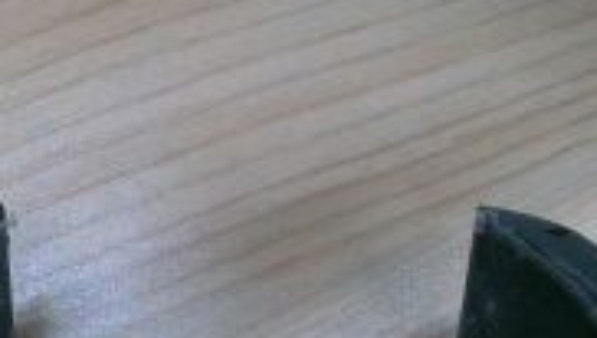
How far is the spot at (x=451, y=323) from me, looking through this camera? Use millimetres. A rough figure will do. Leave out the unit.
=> 111
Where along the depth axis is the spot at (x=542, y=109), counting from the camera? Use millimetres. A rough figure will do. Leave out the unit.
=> 137
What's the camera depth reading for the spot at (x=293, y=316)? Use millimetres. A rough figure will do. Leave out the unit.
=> 107
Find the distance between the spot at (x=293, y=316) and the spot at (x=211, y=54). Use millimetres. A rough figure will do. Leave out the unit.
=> 53
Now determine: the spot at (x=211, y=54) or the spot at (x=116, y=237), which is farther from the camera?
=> spot at (x=211, y=54)
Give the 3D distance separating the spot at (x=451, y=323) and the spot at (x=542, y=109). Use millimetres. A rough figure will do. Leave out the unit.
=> 47
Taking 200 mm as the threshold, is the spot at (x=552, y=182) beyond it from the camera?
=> nope
